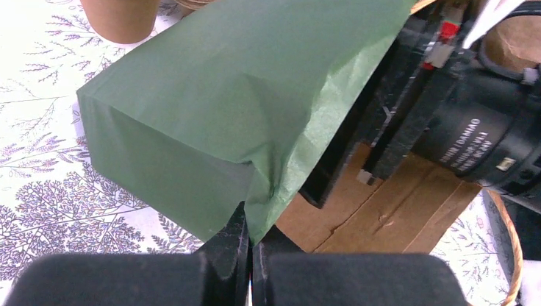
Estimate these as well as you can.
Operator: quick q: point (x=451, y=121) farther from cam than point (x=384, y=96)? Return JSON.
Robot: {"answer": true}
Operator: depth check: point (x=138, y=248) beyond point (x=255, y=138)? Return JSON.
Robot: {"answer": true}
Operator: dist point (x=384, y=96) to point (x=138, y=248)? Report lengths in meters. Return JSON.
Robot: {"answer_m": 0.249}
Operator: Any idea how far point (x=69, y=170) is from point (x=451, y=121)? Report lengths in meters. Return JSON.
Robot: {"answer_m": 0.299}
